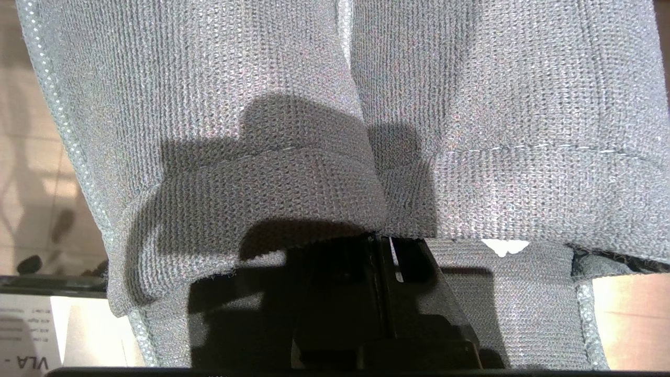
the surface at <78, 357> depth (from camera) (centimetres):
34.6
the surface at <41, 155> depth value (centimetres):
60.3
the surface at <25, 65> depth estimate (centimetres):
61.1
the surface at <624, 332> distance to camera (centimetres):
58.9
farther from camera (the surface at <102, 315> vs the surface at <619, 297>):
surface at <619, 297>
